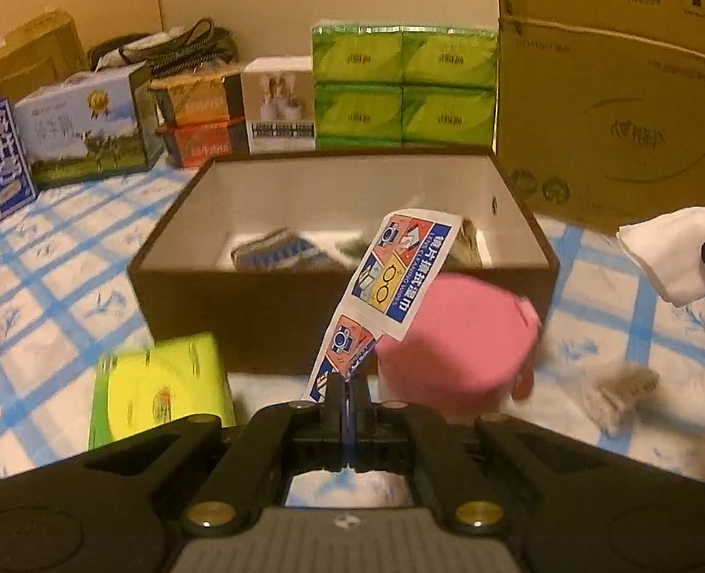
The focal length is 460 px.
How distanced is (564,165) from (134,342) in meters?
0.57

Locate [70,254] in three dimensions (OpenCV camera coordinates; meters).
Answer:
(-0.418, -0.045, 0.586)

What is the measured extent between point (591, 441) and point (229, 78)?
746 mm

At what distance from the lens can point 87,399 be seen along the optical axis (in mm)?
375

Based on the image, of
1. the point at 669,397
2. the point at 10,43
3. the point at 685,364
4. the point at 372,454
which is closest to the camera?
the point at 372,454

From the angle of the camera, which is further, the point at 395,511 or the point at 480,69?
the point at 480,69

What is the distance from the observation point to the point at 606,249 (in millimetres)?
529

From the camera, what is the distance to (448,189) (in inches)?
21.19

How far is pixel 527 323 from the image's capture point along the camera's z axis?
9.78 inches

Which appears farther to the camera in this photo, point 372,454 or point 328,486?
point 328,486

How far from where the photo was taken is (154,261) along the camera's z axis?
383 millimetres

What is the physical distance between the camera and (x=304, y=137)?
708 mm

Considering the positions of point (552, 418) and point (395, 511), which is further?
point (552, 418)

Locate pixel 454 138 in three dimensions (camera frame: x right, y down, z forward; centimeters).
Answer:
(14.6, -20.9, 61.8)

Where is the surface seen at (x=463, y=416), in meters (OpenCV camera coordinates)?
(0.061, 0.071, 0.240)

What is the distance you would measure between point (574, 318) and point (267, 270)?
1.044 ft

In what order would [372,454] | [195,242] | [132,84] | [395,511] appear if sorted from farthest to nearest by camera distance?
[132,84]
[195,242]
[372,454]
[395,511]

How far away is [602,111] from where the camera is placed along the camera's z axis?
47.4cm

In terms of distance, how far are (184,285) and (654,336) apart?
456mm

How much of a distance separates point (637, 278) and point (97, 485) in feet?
1.88

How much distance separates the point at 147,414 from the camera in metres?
0.27

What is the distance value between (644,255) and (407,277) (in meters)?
0.17

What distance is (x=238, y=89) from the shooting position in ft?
2.42
